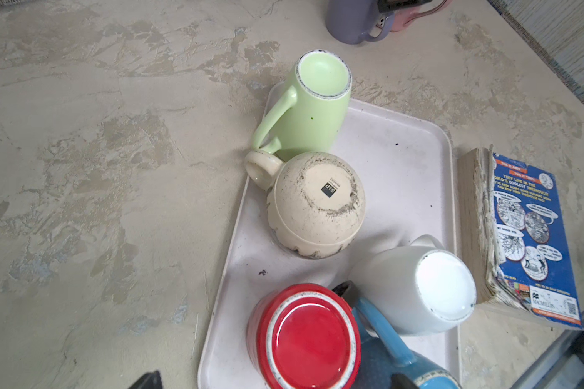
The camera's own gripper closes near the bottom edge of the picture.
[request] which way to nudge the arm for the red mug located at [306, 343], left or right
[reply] Going by the photo, right.
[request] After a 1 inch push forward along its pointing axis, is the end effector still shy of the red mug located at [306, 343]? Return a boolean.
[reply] True
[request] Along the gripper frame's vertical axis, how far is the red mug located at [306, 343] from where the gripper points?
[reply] Move the gripper 0.080 m down.
